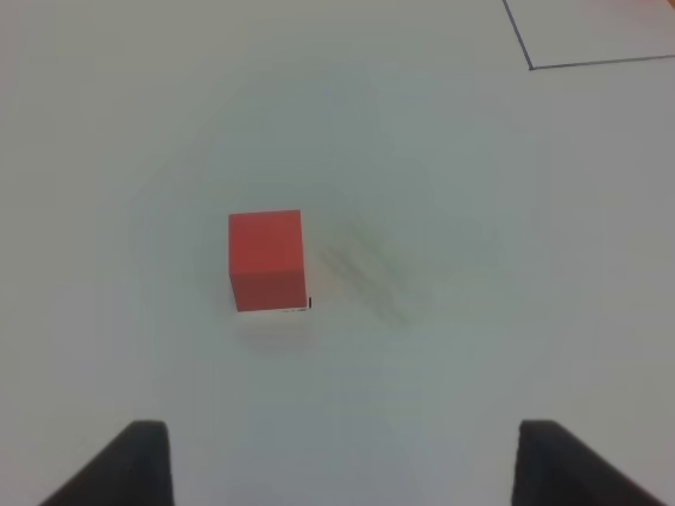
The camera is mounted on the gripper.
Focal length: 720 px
The 3D distance between the spot at pixel (647, 158) and the spot at pixel (245, 443) comes to 12.1 inches.
The 3D distance between the spot at pixel (244, 251) and the spot at pixel (203, 122) comes to 6.1 inches.
The 3D distance between the spot at pixel (4, 307) and the spot at pixel (144, 175) comes to 4.7 inches.
The camera is separated from the spot at pixel (647, 158) by 18.3 inches.
The z-distance from the camera to the spot at pixel (4, 307) is 16.1 inches.
Comparing the spot at pixel (203, 122) with the spot at pixel (244, 251), the nearer to the camera is the spot at pixel (244, 251).
Between the spot at pixel (455, 476) and the spot at pixel (144, 175), the greater distance from the camera belongs to the spot at pixel (144, 175).
